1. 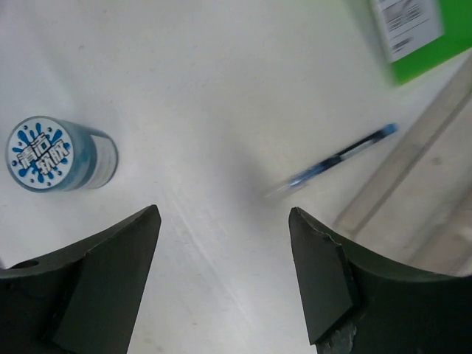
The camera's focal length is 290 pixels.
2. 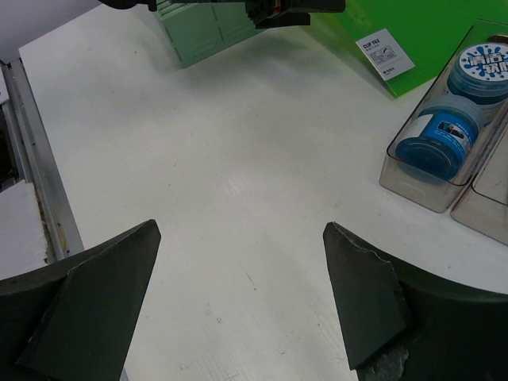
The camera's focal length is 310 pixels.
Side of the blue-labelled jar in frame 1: left.
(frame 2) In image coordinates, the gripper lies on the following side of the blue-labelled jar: left.
